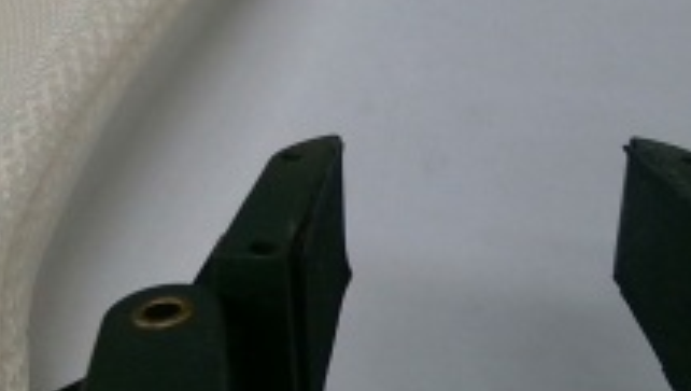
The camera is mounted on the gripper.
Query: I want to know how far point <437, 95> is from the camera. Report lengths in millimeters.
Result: 202 millimeters, roughly.
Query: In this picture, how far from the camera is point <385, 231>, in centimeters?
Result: Estimated at 17.8 centimeters.
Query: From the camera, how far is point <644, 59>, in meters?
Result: Roughly 0.192 meters from the viewpoint.
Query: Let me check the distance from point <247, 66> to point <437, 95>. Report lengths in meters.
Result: roughly 0.066 meters
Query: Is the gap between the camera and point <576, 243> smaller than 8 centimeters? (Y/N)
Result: N.
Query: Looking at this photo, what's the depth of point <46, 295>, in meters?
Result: Estimated at 0.190 meters.
